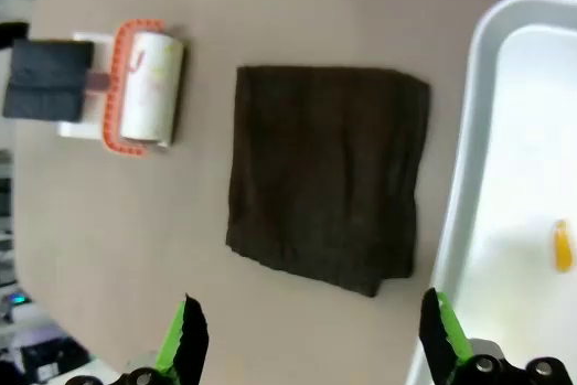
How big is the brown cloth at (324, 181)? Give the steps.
True size ≈ 16.8 cm
Edges: (315, 278), (335, 68)
Size in pixels = √((335 − 315)² + (278 − 68)²) = 211 px
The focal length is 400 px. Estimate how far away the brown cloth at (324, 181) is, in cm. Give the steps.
Distance from the camera = focal length × true size ÷ size in pixels = 400 × 16.8 ÷ 211 = 31.8 cm
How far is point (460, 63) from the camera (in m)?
0.266
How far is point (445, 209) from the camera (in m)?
0.275
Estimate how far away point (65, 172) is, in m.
0.531
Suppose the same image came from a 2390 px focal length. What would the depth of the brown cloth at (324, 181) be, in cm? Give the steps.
Distance from the camera = focal length × true size ÷ size in pixels = 2390 × 16.8 ÷ 211 = 190.3 cm
